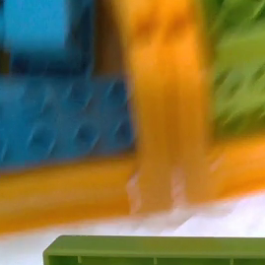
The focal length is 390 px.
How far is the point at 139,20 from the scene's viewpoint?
10.8 centimetres

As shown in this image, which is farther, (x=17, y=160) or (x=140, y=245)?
(x=17, y=160)

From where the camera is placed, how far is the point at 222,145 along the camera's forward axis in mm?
130

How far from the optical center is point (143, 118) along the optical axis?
0.113 meters

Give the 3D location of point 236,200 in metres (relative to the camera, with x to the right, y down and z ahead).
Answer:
(0.050, 0.032, 0.180)

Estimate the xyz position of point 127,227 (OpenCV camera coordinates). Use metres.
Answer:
(-0.002, 0.045, 0.181)

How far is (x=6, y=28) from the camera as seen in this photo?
133mm

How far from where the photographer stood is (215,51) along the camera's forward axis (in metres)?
0.132

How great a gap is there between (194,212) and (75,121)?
0.072m

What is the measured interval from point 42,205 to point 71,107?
1.44 inches

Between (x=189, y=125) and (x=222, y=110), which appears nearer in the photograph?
(x=189, y=125)

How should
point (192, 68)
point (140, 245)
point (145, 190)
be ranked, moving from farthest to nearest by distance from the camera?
1. point (145, 190)
2. point (192, 68)
3. point (140, 245)

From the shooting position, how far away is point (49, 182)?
0.459 ft

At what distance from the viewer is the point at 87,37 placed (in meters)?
0.162

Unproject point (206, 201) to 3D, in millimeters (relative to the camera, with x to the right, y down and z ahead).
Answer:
(27, 26, 140)

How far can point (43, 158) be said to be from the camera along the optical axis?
0.145m

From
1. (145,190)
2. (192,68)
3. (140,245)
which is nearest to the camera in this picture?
(140,245)

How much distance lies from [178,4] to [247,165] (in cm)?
6.1

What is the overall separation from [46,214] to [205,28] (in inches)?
3.39

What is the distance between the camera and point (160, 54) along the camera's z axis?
0.107 metres

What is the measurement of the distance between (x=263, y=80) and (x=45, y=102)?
0.083 m

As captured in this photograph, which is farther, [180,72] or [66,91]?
[66,91]

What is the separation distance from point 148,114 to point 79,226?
8.8 cm
